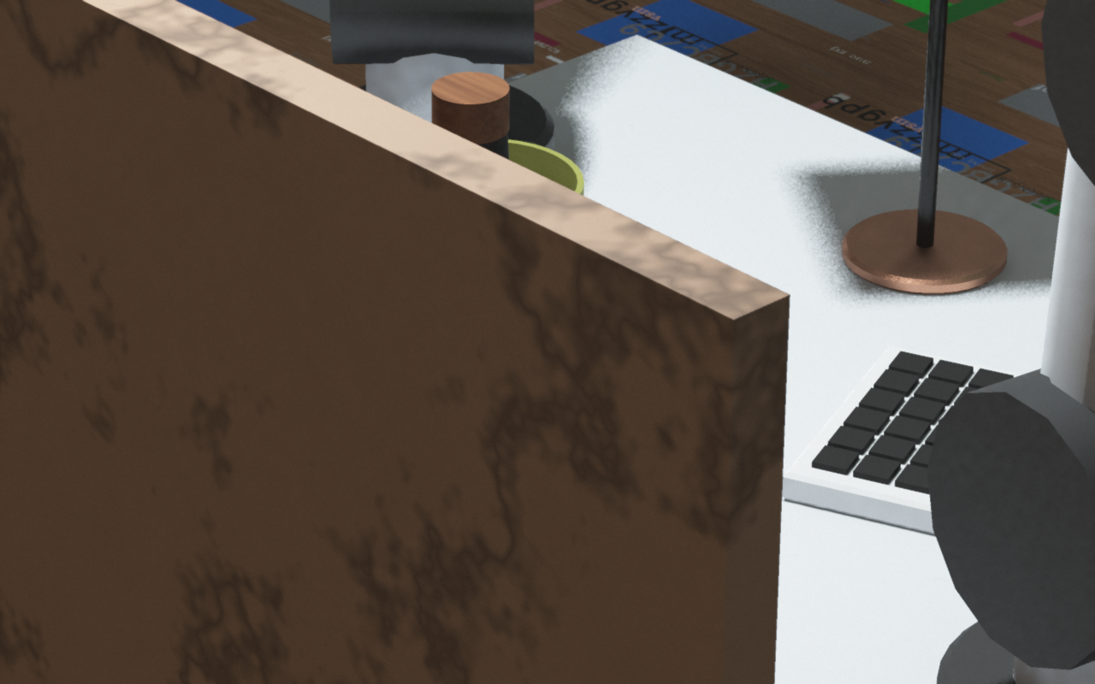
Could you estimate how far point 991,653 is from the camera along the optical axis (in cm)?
145.7

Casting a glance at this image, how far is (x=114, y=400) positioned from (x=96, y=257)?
4.8 cm

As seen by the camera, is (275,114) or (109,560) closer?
(275,114)

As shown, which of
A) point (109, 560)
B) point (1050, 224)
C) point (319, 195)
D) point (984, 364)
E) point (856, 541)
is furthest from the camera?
point (1050, 224)

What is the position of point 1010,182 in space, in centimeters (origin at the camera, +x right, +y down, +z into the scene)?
(44.8, -15.4, 364.1)

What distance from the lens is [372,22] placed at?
5.947ft

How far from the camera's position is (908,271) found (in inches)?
70.89

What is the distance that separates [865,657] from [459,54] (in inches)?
17.55

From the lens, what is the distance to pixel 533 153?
68.87 inches

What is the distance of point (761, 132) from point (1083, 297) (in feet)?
2.087

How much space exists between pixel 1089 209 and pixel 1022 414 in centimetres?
8.2

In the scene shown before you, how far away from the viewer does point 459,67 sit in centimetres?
183.7

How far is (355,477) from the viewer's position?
3.529 feet

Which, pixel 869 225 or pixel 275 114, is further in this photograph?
pixel 869 225

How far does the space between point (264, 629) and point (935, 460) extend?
0.354 m

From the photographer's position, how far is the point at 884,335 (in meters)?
1.760

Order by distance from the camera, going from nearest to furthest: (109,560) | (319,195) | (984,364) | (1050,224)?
(319,195) < (109,560) < (984,364) < (1050,224)

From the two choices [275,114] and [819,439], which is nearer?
[275,114]

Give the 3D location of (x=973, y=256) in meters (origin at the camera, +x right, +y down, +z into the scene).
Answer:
(0.205, -0.041, 1.815)

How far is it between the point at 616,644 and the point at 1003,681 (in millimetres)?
462

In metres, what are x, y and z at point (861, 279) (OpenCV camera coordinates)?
(0.151, -0.030, 1.811)

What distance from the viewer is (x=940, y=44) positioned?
5.813 feet

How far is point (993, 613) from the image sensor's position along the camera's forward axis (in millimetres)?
1398
